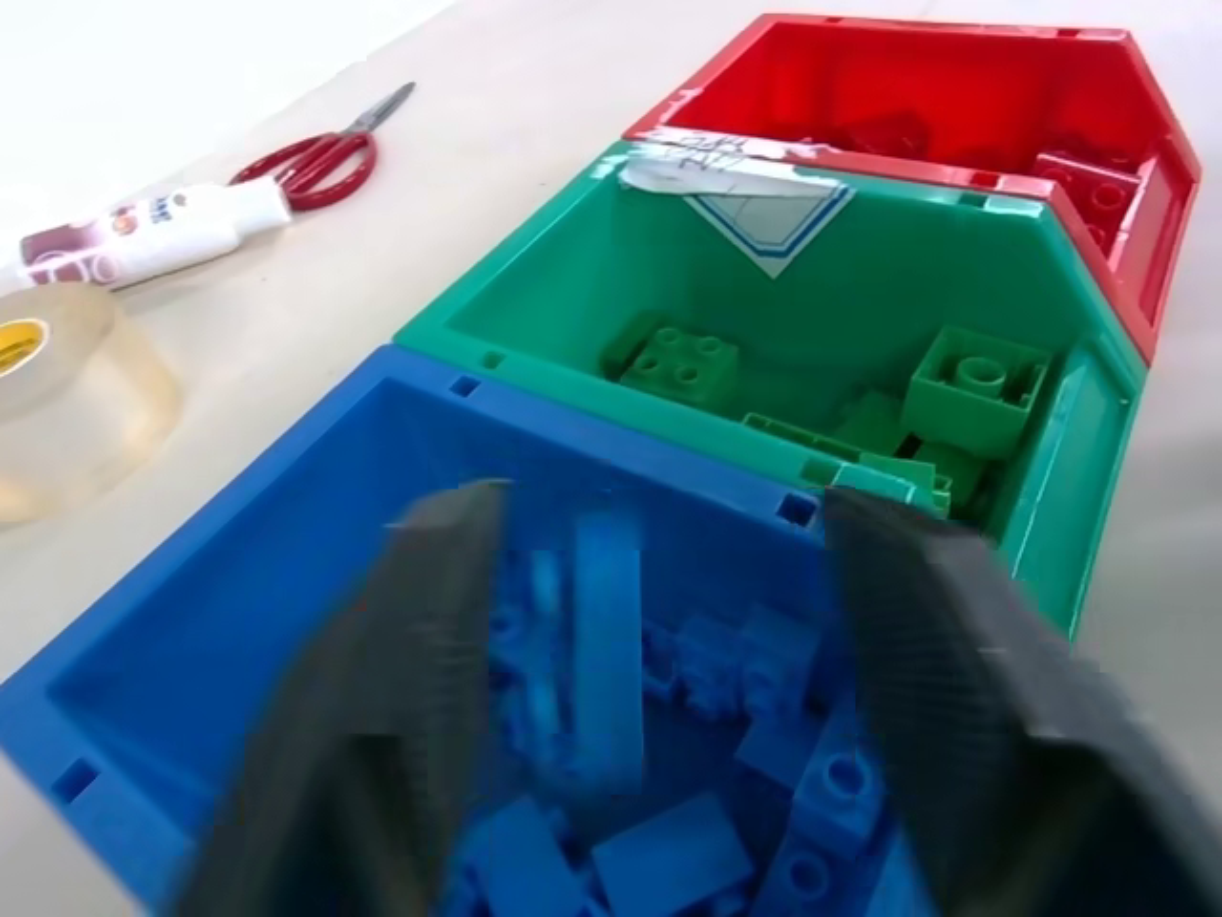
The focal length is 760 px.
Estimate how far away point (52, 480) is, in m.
0.304
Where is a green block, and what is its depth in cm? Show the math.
Pixel: (974, 390)
Edge pixels: (915, 373), (1029, 411)
Apparent size = √((1029 - 915)² + (411 - 373)²) = 120 px
Actual size ≈ 3.1 cm
Distance = focal length × actual size / apparent size = 760 × 3.1 / 120 = 19.6 cm
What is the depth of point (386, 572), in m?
0.076
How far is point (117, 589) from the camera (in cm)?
15.7
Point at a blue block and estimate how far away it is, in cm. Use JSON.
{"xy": [680, 860], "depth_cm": 15.5}
